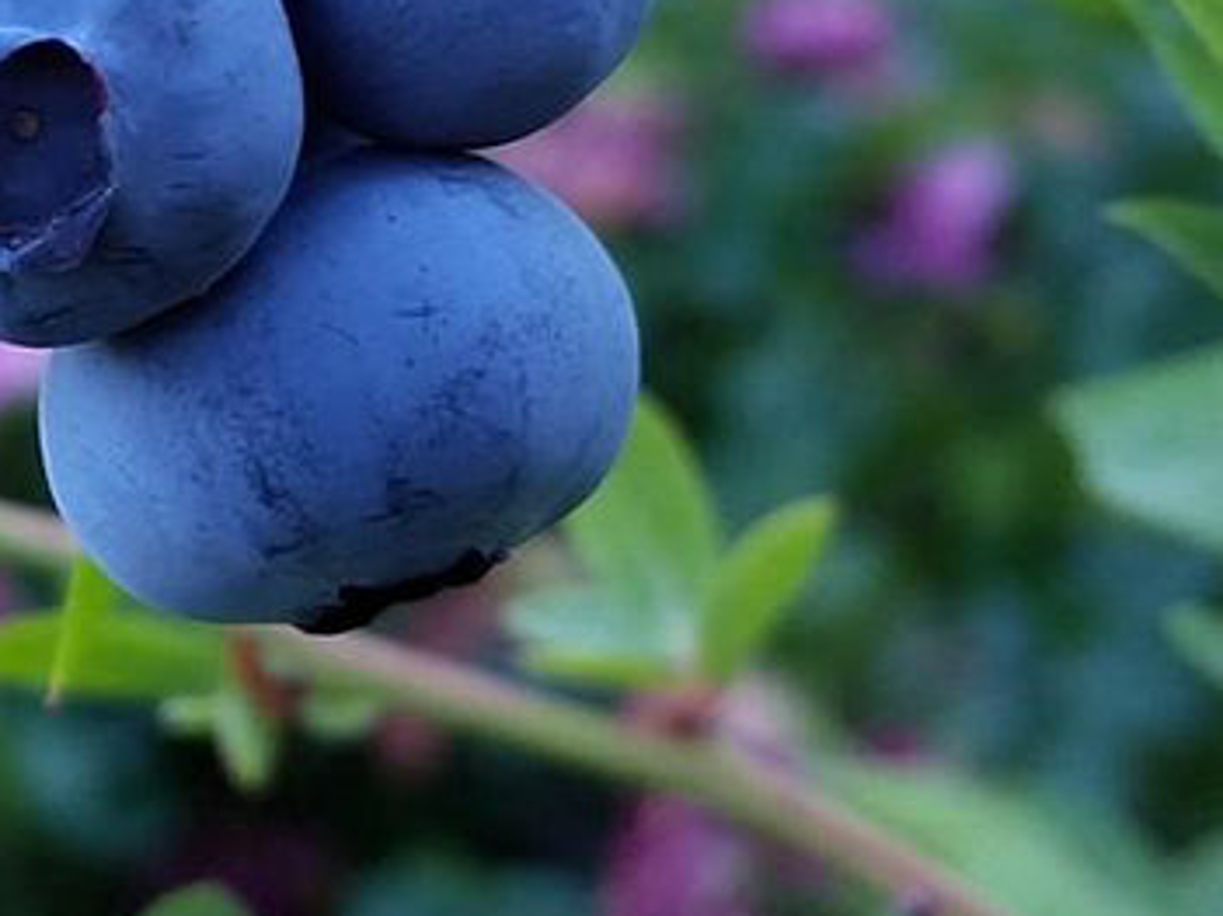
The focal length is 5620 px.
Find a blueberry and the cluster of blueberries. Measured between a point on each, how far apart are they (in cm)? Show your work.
Blueberry: pixel (350, 398), depth ≈ 15.9 cm
Cluster of blueberries: pixel (144, 29), depth ≈ 15.2 cm
Offset across the image ≈ 1.2 cm
Depth offset = 15.9 - 15.2 = 0.7 cm
Distance = √(offset across the image² + depth offset²) = √(1.2² + 0.7²) = 1.4 cm
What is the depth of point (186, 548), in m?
0.163
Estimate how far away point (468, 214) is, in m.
0.161
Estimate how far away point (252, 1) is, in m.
0.154
